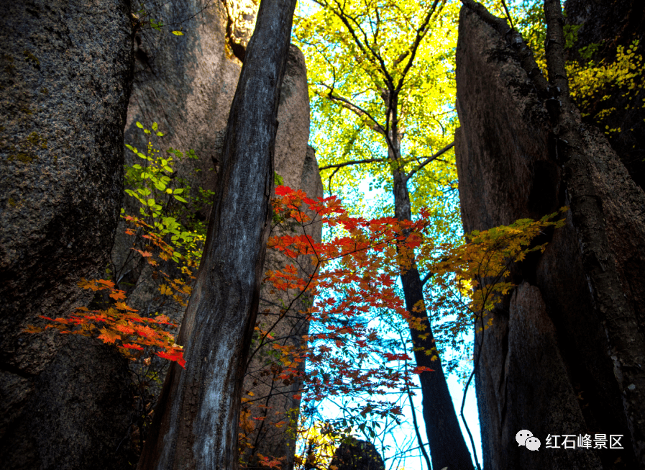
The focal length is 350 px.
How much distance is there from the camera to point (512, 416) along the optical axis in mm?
5023

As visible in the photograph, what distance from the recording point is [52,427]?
96.7 inches

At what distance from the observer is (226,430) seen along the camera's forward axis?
2164 millimetres

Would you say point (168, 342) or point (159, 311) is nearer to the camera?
point (168, 342)

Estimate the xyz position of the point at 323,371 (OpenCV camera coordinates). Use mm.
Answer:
(10, 1809, 4652)

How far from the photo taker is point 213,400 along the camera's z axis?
2184mm

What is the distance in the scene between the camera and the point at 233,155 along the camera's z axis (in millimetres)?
2986

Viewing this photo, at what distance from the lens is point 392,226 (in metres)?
4.92

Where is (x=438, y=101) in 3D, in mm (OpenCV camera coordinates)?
(4837, -5558, 14602)

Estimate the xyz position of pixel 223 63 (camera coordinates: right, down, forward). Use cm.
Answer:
(-192, -334, 682)

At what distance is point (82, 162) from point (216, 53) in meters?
5.15

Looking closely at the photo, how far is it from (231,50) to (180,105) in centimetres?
231

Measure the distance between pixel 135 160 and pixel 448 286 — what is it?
4.70 m

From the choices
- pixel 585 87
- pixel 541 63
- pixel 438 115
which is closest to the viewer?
pixel 585 87

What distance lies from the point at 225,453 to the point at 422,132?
13.9 metres

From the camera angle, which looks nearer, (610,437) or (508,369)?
(610,437)

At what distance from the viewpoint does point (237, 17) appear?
752 cm

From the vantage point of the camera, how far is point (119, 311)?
282 cm

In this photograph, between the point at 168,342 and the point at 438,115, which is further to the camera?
the point at 438,115

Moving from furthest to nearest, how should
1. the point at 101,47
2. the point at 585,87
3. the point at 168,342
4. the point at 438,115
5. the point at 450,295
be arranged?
the point at 438,115, the point at 585,87, the point at 450,295, the point at 101,47, the point at 168,342

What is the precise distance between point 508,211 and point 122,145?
5465 mm

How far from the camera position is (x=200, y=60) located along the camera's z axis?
20.6ft

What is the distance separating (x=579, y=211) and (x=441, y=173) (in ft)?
35.3
